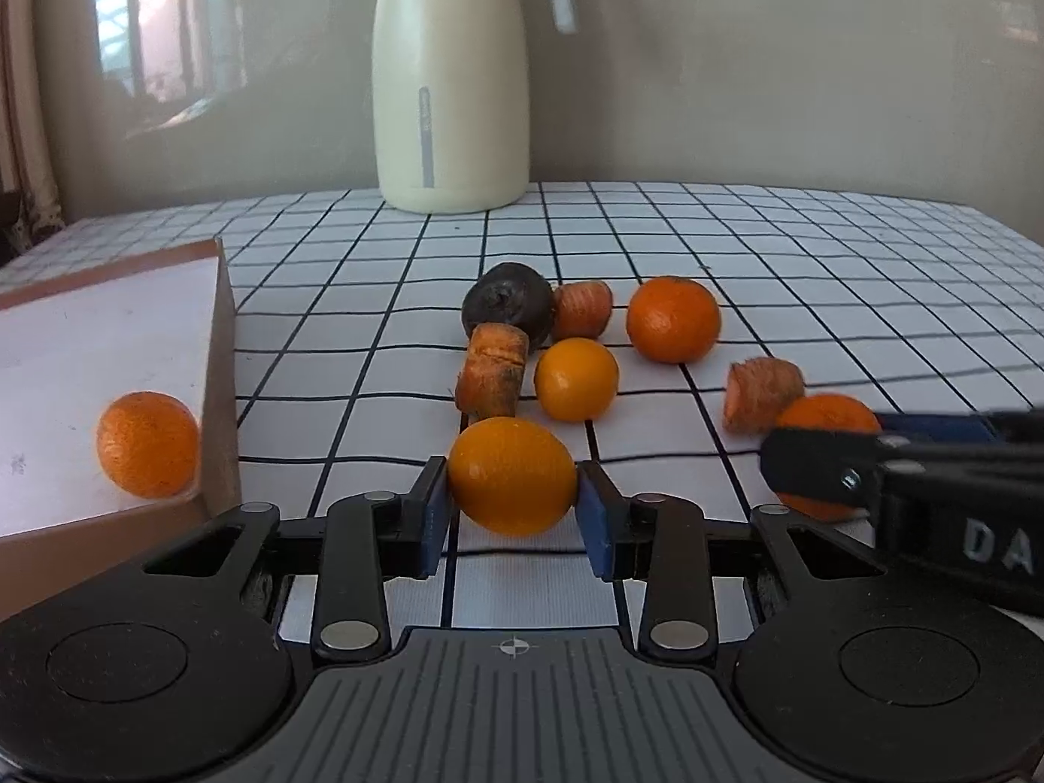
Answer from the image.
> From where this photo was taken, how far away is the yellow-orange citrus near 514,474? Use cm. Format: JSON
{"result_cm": 13.2}
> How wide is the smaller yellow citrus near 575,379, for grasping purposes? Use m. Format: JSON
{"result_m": 0.031}
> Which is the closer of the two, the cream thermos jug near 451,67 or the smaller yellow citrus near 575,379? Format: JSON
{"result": "smaller yellow citrus"}
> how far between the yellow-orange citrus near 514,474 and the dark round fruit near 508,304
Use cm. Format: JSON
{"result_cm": 12.3}
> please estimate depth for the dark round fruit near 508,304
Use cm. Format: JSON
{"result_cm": 24.5}
